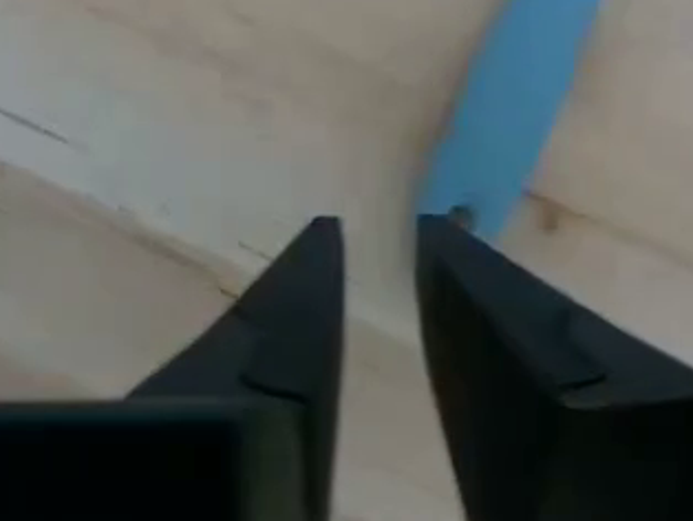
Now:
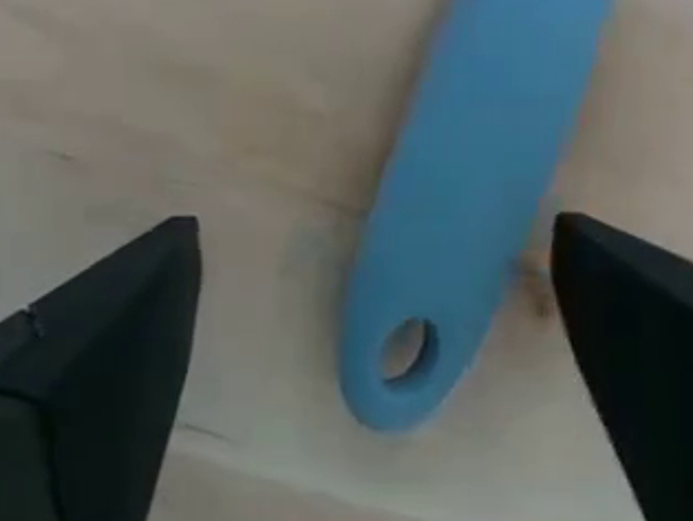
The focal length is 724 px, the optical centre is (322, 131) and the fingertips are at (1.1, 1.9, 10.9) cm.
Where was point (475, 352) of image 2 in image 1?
[497, 231]
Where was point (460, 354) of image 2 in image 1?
[487, 229]
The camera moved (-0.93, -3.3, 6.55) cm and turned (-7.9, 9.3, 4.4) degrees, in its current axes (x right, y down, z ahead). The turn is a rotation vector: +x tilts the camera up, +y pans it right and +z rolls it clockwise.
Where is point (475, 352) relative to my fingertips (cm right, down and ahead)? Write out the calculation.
Match in image 1: (497, 231)
Lens distortion: small
Without the rotation = (497, 231) rotated by (7.9, -9.3, -4.4) degrees = (378, 120)
Disparity in y = 120 - 352 = -232 px
Pixels from centre = 120 - 131 = -11 px
Depth = (focal length × move down - pixels from centre × move ahead) / disparity = (724 × (-3.3) - (-11) × 6.55) / (-232) = (-2389.2 - (-72.05)) / (-232) = -2317.15 / (-232) = 10.0 cm
Right of the camera = (x - centre x) × depth / focal length = (475 - 322) × 10.0 / 724 = 2.1 cm
Down from the camera = (y - centre y) × depth / focal length = (352 - 131) × 10.0 / 724 = 3.1 cm
From the fingertips = (right, down, depth) - fingertips = (2.1, 3.1, 10.0) - (1.1, 1.9, 10.9) = (1.0, 1.2, -0.9) cm
Between the fingers? yes
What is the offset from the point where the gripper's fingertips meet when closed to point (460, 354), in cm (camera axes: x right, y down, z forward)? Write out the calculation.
Match in image 1: (487, 229)
Lens distortion: small
Without the rotation = (487, 229) rotated by (7.9, -9.3, -4.4) degrees = (369, 119)
Disparity in y = 119 - 354 = -235 px
Pixels from centre = 119 - 131 = -12 px
Depth = (focal length × move down - pixels from centre × move ahead) / disparity = (724 × (-3.3) - (-12) × 6.55) / (-235) = (-2389.2 - (-78.6)) / (-235) = -2310.6 / (-235) = 9.8 cm
Right of the camera = (x - centre x) × depth / focal length = (460 - 322) × 9.8 / 724 = 1.9 cm
Down from the camera = (y - centre y) × depth / focal length = (354 - 131) × 9.8 / 724 = 3.0 cm
From the fingertips = (right, down, depth) - fingertips = (1.9, 3.0, 9.8) - (1.1, 1.9, 10.9) = (0.8, 1.1, -1.1) cm
Between the fingers? yes
